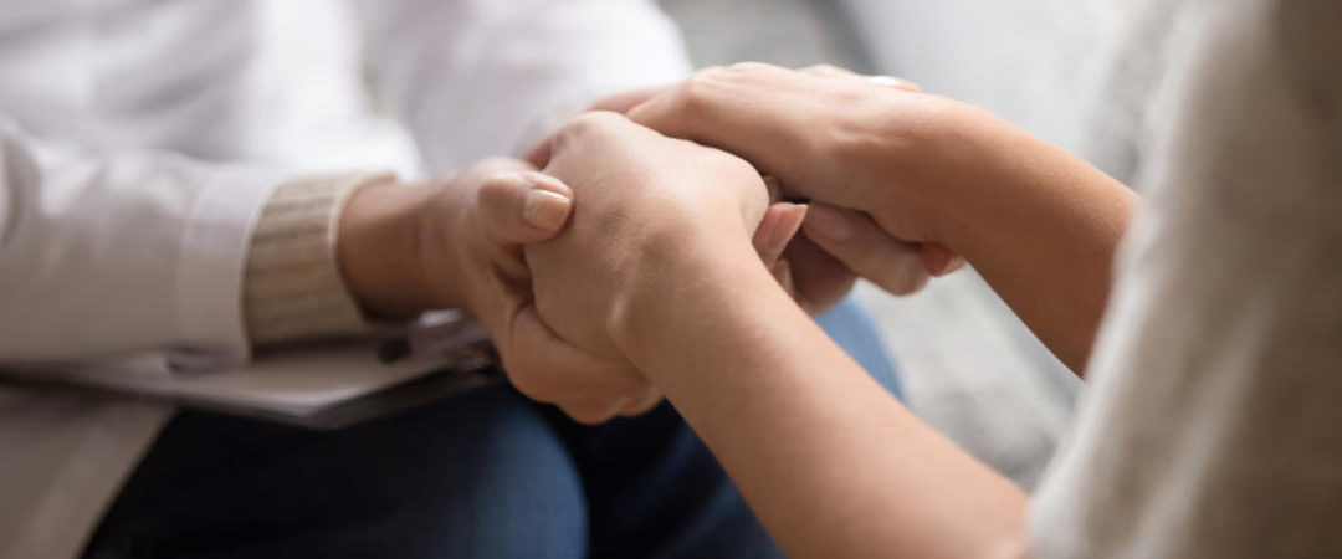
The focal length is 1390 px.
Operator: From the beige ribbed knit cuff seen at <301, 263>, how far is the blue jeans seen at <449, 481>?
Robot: ~0.121 m
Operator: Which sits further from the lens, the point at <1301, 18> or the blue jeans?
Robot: the blue jeans
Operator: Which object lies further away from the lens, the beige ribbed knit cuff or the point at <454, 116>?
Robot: the point at <454, 116>
